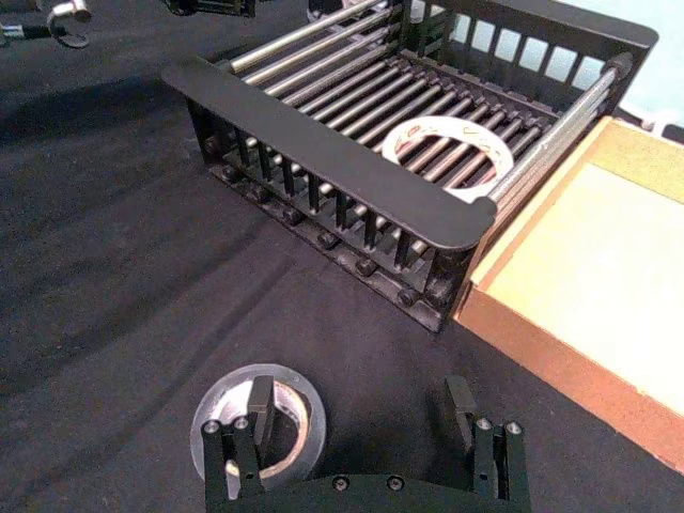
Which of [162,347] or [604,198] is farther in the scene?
[604,198]

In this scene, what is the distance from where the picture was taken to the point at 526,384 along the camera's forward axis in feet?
0.722

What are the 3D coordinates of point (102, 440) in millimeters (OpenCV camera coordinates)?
(-117, 86, 201)

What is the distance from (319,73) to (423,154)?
0.126m

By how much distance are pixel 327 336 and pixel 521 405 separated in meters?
0.107

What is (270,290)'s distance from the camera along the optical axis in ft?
0.841

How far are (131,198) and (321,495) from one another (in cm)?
26.7

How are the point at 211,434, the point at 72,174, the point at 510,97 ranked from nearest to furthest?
the point at 211,434 → the point at 72,174 → the point at 510,97

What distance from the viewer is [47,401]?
213 millimetres

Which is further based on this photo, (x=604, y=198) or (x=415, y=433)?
(x=604, y=198)

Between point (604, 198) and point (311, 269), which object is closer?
point (311, 269)

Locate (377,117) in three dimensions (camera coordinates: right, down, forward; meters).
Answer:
(0.028, -0.123, 0.353)

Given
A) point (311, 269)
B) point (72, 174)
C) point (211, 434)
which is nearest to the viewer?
point (211, 434)

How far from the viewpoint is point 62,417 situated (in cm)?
20.8

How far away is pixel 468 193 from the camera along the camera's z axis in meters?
0.266

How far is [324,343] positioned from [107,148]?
25.5 centimetres

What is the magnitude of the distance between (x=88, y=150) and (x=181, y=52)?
173 millimetres

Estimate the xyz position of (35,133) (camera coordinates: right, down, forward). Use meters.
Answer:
(-0.265, -0.111, 0.357)

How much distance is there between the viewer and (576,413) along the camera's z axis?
8.31 inches

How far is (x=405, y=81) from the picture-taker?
388mm

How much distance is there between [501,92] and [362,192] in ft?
0.808

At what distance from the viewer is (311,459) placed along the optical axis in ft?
0.578

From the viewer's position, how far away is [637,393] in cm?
18.1
